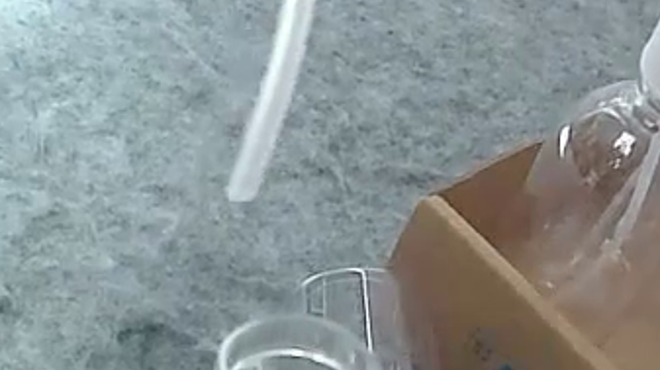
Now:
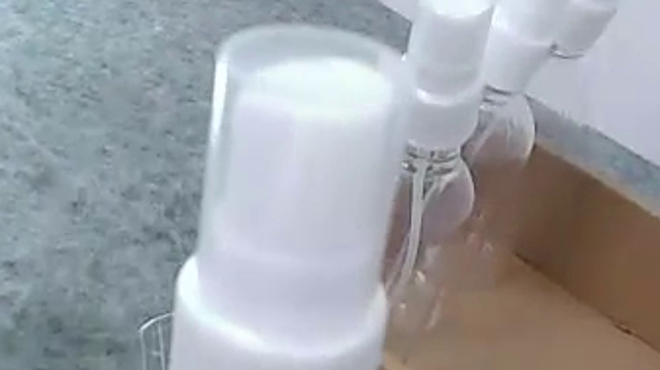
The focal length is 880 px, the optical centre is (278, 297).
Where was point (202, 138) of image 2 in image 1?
[372, 62]
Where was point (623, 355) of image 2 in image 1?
out of view
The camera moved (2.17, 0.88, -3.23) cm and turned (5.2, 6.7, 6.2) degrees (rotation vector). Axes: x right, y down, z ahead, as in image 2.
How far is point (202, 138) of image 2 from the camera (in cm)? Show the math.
In image 1: (372, 62)
Lens distortion: small
Corrected for the turn = (372, 62) rotated by (-5.2, -6.7, -6.2) degrees = (247, 143)
Shift in x = 247 − 202 = 45 px
Pixels from centre = 247 − 278 = -31 px
Depth = (focal length × move right − pixels from centre × move ahead) / shift = (880 × 2.17 − (-31) × (-3.23)) / 45 = (1909.6 − 100.13) / 45 = 1809.47 / 45 = 40.2 cm
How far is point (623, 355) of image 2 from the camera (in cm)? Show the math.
In image 1: out of view, so can't triangulate
Estimated depth ≈ 37.0 cm
